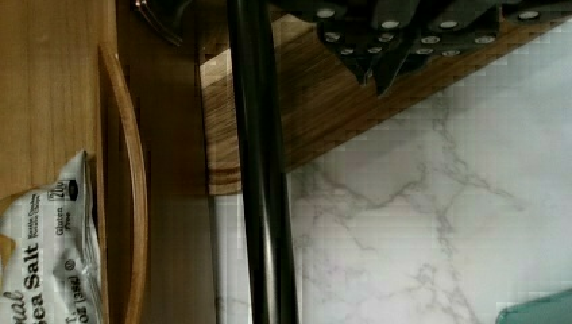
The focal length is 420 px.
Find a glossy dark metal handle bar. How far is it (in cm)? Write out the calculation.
Location: (265, 189)
Edges: (241, 163), (282, 160)
Apparent size = √((282 - 241)² + (163 - 160)²) = 41 px
Real size ≈ 1.9 cm
Distance = focal length · real size / apparent size = 420 · 1.9 / 41 = 19.5 cm
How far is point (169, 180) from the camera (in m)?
0.214
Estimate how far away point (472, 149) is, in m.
0.257
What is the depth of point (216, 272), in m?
0.276
